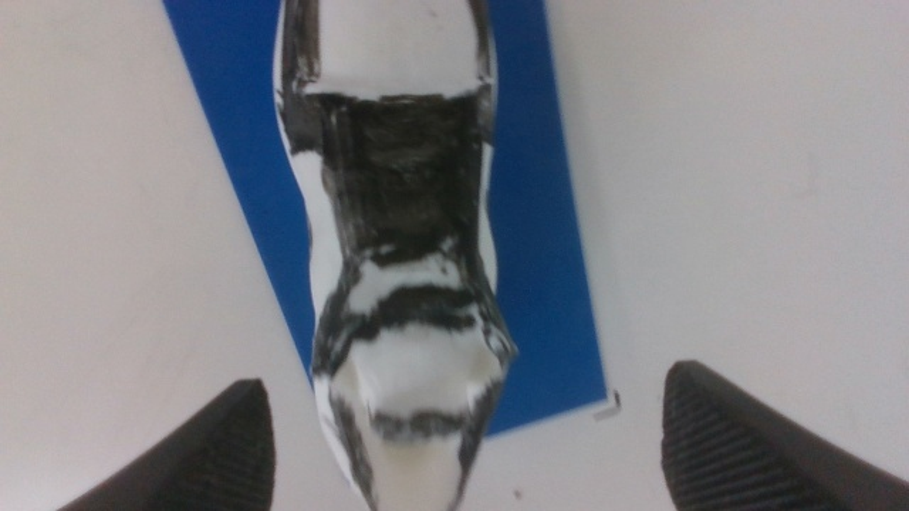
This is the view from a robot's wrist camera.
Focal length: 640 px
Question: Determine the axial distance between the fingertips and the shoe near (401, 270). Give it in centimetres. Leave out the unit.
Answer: 3.4

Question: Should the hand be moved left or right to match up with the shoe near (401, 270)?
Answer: left

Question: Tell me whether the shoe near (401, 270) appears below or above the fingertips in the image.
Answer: above

